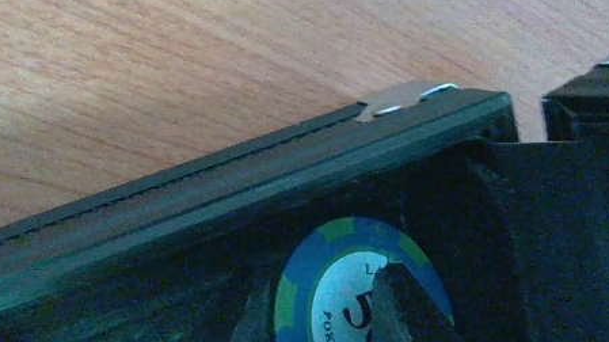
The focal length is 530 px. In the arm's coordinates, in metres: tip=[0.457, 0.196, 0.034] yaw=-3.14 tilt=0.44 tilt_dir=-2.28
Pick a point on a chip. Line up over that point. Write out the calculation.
Chip: at (323, 311)
Going straight down, the gripper lands at: (319, 292)
Offset right in the picture ≈ -0.001 m
Offset up in the picture ≈ -0.002 m
Picture right, in the arm's axes = (cos(yaw), sin(yaw)) = (cos(-3.14), sin(-3.14)) = (-1.000, -0.002)
Picture up, in the arm's axes = (-sin(yaw), cos(yaw)) = (0.002, -1.000)
Move = offset right * picture right + offset up * picture up = -0.001 * (-1.000, -0.002) + (-0.002) * (0.002, -1.000) = (0.001, 0.002) m
New position = tip + move = (0.457, 0.196) + (0.001, 0.002) = (0.458, 0.198) m
Length of the move = sqrt(0.001^2 + 0.002^2) = 0.002 m
Lined up already (within 0.02 m)? 0.002 < 0.02, so yes
